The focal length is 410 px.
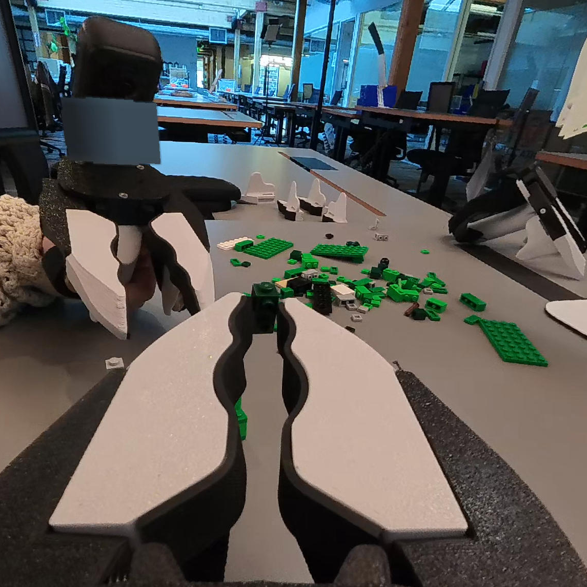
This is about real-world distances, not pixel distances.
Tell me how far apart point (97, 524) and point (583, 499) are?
24.6 cm

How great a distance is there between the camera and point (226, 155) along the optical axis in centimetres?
143.7

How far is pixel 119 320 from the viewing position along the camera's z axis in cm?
20.3

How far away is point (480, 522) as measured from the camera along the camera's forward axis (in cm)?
6.3

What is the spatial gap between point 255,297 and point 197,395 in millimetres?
55

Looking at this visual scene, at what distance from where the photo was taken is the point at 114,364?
0.265 metres

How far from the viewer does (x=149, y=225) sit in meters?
0.258

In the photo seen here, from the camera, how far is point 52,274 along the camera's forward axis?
0.848 ft

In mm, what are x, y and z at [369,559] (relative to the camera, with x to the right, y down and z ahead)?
(11, 38, 56)

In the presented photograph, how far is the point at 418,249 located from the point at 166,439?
21.25 inches

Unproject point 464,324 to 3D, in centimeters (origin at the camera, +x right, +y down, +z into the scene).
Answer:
(15.1, 3.1, 38.1)

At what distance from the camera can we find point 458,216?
59.9 cm

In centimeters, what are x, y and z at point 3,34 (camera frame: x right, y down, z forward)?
(-49.4, -43.6, 71.2)

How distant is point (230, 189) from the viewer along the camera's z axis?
75.9 centimetres

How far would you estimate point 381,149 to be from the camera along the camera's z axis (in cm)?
424.1
